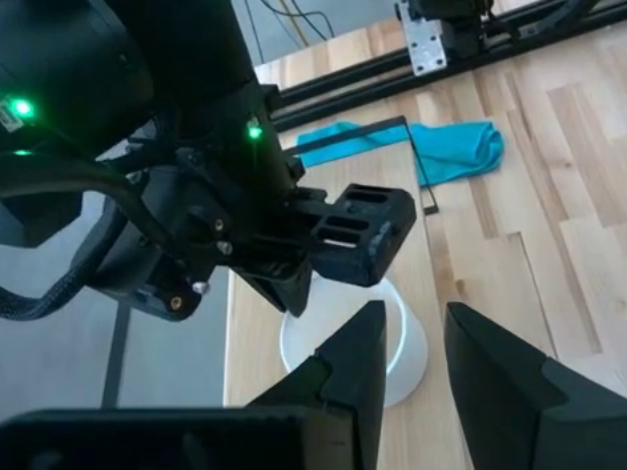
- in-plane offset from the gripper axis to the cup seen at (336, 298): left by 0.039 m; down by 0.085 m
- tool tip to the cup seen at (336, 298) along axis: 0.177 m
